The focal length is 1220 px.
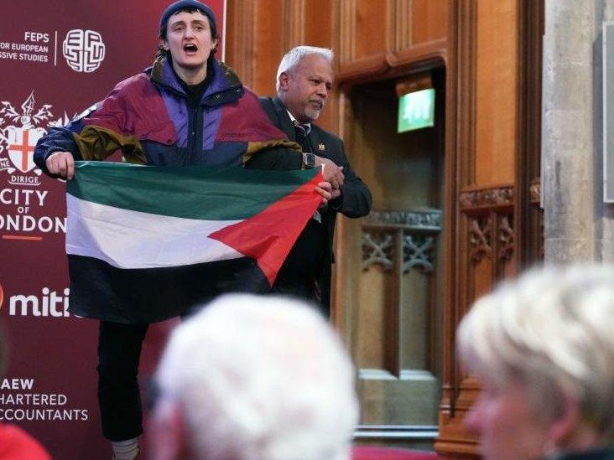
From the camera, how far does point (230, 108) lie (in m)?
4.03

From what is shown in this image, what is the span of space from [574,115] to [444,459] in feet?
5.62

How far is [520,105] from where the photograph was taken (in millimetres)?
6041

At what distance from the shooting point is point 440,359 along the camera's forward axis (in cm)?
783

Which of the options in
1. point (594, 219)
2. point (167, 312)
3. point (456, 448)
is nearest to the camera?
point (167, 312)

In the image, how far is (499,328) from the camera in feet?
4.18

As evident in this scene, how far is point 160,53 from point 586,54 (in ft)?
6.42

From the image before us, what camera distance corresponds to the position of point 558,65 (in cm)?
512

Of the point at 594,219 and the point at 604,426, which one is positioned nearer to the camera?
the point at 604,426

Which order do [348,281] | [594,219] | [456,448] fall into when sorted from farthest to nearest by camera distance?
[348,281], [456,448], [594,219]

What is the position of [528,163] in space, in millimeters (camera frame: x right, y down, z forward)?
(1078, -323, 5995)

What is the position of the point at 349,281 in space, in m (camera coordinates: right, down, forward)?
(0.26, 0.32, 7.55)

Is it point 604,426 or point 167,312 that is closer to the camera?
point 604,426

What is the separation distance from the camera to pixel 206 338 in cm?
110

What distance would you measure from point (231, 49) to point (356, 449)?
380 cm

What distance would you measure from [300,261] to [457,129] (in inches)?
103

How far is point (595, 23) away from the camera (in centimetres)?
511

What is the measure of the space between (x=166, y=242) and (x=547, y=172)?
187 centimetres

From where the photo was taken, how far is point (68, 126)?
13.1 ft

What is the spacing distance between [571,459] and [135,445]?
2.97 meters

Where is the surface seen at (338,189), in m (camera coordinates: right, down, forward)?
(0.11, -0.14, 4.13)

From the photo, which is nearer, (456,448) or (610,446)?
(610,446)

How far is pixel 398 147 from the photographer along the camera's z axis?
25.4ft
